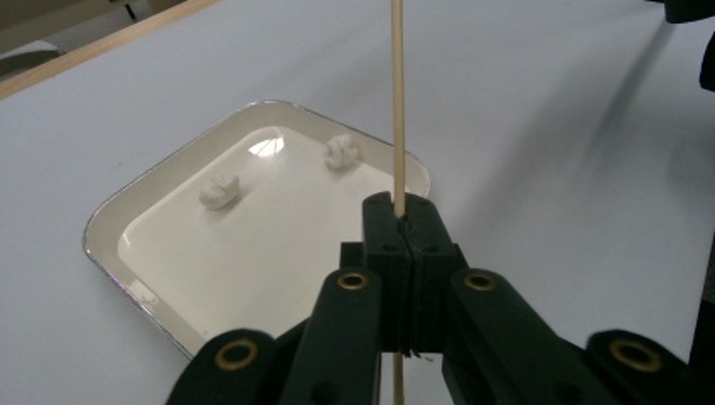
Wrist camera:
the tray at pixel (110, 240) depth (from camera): 20.1 cm
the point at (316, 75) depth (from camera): 31.1 cm
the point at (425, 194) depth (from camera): 19.6 cm
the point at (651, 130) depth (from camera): 23.5 cm
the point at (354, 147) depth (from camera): 22.5 cm
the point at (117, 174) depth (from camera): 24.7 cm
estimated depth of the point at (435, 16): 36.8 cm
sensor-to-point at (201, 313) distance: 17.5 cm
